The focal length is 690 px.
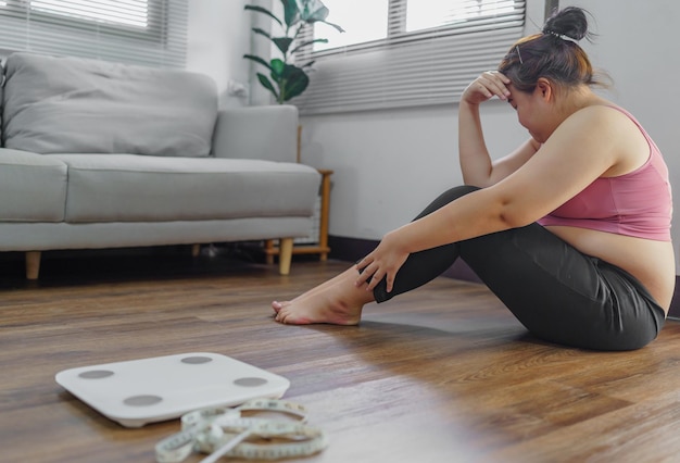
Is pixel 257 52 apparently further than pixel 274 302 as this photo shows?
Yes

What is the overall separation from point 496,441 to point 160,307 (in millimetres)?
1302

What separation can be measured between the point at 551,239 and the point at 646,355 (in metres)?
0.40

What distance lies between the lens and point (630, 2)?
2432 mm

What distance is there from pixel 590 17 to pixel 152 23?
221cm

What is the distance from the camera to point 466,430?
3.67ft

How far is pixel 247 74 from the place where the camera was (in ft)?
13.1

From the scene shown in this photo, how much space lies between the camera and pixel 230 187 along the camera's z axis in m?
2.68

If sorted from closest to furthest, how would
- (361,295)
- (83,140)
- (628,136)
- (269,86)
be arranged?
(628,136) → (361,295) → (83,140) → (269,86)

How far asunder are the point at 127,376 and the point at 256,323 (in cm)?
67

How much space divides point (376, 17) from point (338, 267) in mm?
1303

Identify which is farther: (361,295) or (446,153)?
(446,153)

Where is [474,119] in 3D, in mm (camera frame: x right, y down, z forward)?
(394, -330, 2035)

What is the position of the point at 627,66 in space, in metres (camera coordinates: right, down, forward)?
(1.01, -0.58, 2.44)

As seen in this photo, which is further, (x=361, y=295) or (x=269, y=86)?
(x=269, y=86)

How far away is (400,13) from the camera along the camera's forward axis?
11.2ft

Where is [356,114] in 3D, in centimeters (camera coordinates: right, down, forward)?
(9, -60, 356)

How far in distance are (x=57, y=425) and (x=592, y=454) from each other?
2.67 ft

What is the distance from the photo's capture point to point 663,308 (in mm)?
1718

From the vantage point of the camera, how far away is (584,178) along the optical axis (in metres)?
1.49

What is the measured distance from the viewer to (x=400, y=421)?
1149 mm

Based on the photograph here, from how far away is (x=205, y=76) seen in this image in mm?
3465

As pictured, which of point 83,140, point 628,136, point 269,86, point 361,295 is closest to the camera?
point 628,136
